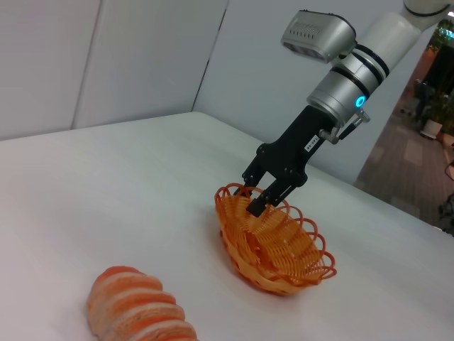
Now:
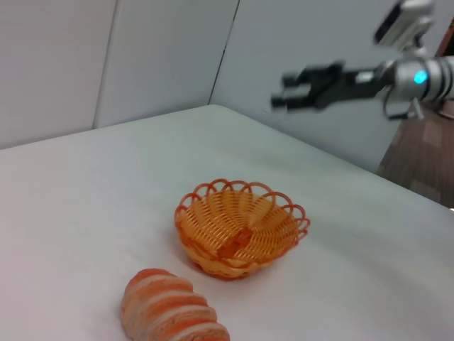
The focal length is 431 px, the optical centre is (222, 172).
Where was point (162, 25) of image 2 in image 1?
[146, 30]
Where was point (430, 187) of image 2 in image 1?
[409, 204]
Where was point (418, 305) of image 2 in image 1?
[389, 312]
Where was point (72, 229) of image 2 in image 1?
[42, 226]
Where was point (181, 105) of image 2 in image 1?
[163, 111]
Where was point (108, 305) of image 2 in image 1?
[74, 302]
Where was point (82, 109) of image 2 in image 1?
[61, 109]
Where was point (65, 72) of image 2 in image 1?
[45, 70]
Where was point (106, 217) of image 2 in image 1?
[78, 216]
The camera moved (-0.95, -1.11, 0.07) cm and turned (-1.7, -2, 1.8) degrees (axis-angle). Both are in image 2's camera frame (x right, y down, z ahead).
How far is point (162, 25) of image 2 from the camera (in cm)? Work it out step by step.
In image 1: (146, 30)
Lens distortion: small
Without the rotation = (146, 30) rotated by (1.7, 2, -1.8) degrees = (156, 19)
Parallax in x = 156 - 162 = -6 px, too small to triangulate
Depth by eye ≈ 67.7 cm
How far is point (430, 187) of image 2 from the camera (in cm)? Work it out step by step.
In image 1: (409, 204)
Lens distortion: small
Without the rotation = (409, 204) rotated by (1.7, 2, -1.8) degrees = (428, 185)
Parallax in x = 428 - 430 = -2 px, too small to triangulate
Depth by eye ≈ 237.9 cm
